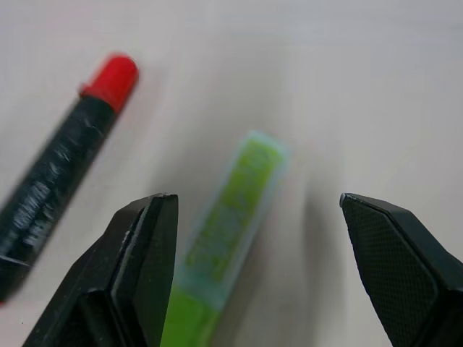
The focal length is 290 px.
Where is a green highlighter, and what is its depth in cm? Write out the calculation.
Location: (207, 270)
Opposite edges: (192, 232), (246, 254)
Size in pixels = √((246 - 192)² + (254 - 232)²) = 58 px
Real size ≈ 2.3 cm
Depth = focal length × real size / size in pixels = 290 × 2.3 / 58 = 11.5 cm
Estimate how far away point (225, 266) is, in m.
0.109
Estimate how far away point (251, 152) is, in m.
0.136
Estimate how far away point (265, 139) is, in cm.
14.0
